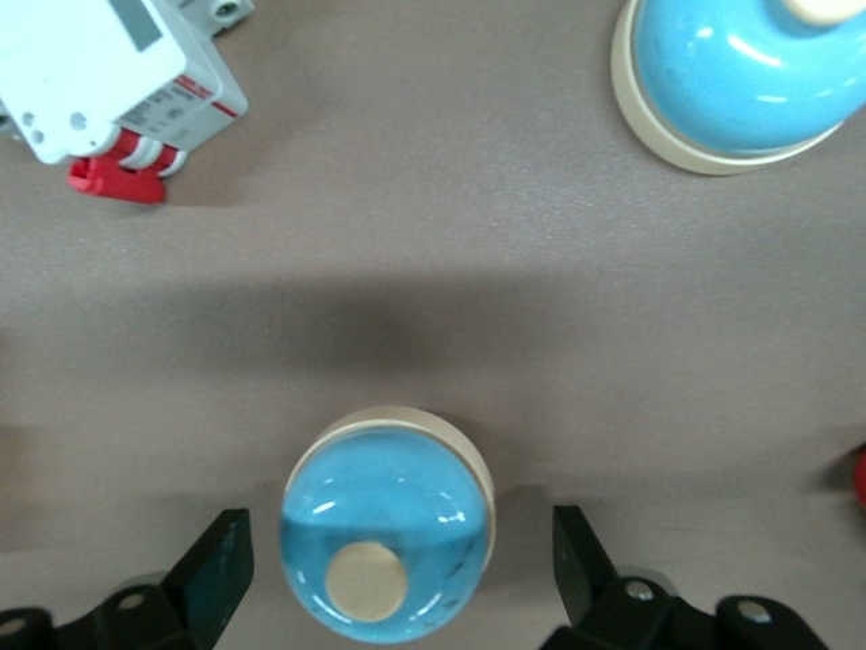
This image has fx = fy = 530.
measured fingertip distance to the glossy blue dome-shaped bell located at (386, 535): 34 mm
